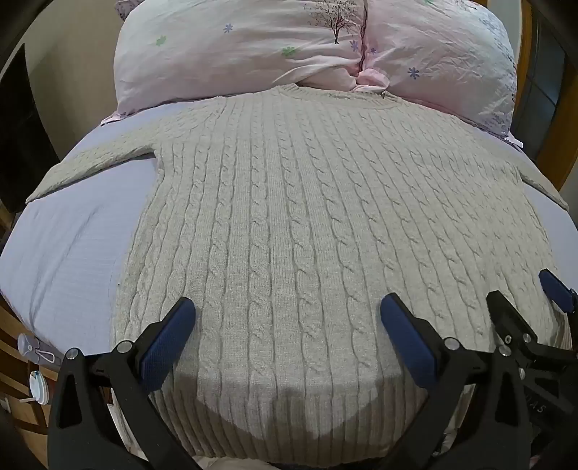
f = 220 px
Input: Say the depth of the spot at pixel (314, 300). Answer in a sentence.
Output: In this image, the depth of the spot at pixel (314, 300) is roughly 11.6 cm.
Input: How far apart are the spot at pixel (264, 407) and the spot at pixel (238, 211) in real space, point to point? Answer in a sentence.
Output: The spot at pixel (264, 407) and the spot at pixel (238, 211) sit about 12.4 cm from each other.
Input: The spot at pixel (371, 221) is how far from the camera? Answer in a sentence.
Output: The spot at pixel (371, 221) appears at a camera distance of 15.0 cm.
